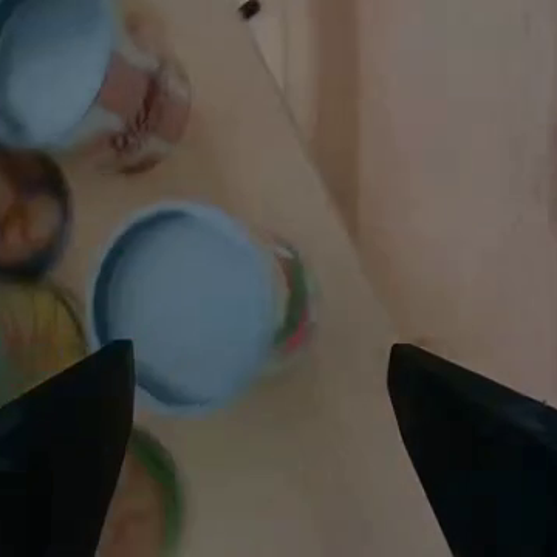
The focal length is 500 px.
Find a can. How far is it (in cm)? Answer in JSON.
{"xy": [198, 287], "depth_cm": 15.2}
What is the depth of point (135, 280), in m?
0.161
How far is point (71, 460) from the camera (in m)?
0.070
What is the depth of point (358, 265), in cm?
18.7
